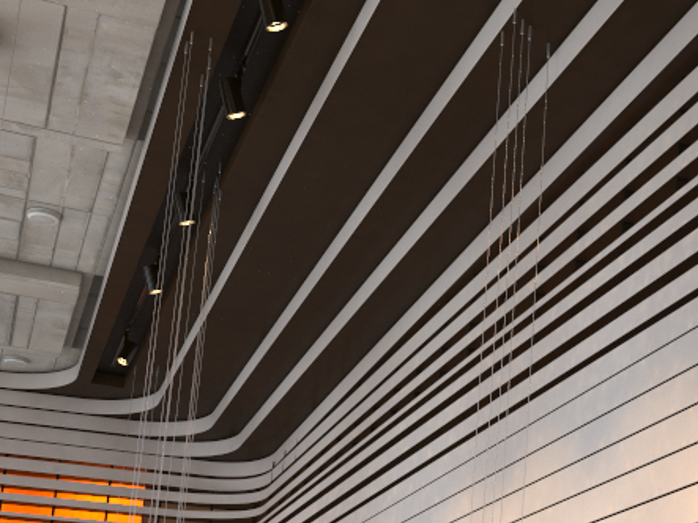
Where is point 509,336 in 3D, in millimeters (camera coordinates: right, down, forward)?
(998, 460, 8633)

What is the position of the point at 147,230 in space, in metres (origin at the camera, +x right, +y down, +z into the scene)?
(-1.60, -0.22, 11.45)

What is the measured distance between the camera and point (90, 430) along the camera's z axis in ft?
53.5

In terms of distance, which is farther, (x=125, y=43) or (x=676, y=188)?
(x=125, y=43)

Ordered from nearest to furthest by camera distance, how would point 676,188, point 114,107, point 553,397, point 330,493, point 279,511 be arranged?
point 676,188
point 553,397
point 114,107
point 330,493
point 279,511

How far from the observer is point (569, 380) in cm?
736

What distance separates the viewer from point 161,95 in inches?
370

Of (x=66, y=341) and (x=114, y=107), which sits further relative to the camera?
(x=66, y=341)

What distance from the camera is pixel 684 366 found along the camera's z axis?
611 cm

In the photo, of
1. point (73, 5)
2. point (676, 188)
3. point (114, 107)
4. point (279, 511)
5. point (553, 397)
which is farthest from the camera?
point (279, 511)

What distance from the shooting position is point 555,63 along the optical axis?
24.8 ft

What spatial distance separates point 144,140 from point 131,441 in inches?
264

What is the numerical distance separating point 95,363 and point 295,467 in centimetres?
246

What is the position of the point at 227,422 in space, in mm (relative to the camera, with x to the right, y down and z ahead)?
(-1343, 1785, 15441)

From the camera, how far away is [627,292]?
6.86 metres

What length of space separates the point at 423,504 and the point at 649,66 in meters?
3.66

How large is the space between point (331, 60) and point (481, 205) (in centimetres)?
132

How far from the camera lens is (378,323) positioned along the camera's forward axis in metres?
11.4

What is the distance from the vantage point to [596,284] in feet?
23.8

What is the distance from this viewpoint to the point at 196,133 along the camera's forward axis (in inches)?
396

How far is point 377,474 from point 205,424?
5.30 m

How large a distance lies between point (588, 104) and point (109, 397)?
974cm
